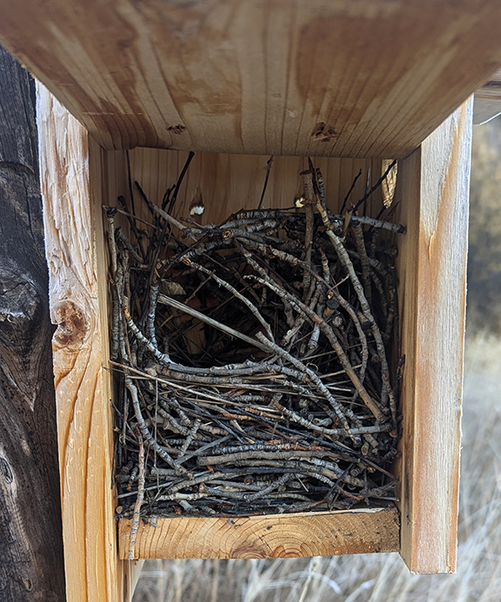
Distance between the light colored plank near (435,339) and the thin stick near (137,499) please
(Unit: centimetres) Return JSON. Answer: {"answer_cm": 14.7}
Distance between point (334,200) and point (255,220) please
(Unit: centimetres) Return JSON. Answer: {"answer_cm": 5.3}
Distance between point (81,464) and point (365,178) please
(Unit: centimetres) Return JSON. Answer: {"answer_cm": 19.8}
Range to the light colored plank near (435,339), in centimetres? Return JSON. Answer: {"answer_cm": 24.6}
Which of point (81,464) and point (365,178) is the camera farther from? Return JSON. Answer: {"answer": "point (365,178)"}
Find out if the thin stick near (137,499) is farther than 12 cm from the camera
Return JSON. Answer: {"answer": true}
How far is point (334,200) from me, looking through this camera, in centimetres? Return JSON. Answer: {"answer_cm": 30.4}
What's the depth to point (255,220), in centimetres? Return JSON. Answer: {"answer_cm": 27.5}
